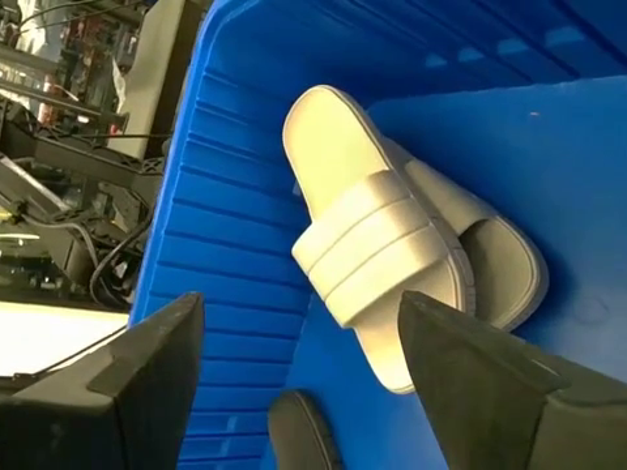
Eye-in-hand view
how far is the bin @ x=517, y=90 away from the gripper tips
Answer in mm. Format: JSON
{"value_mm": 312}
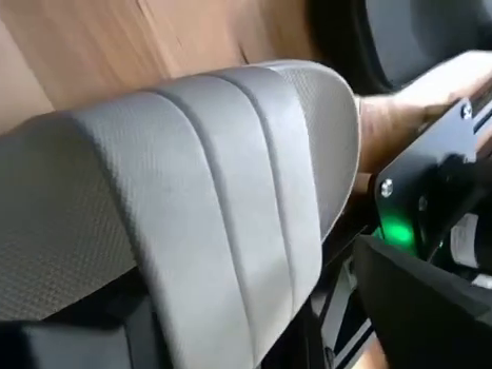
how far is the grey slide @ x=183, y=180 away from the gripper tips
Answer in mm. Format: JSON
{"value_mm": 47}
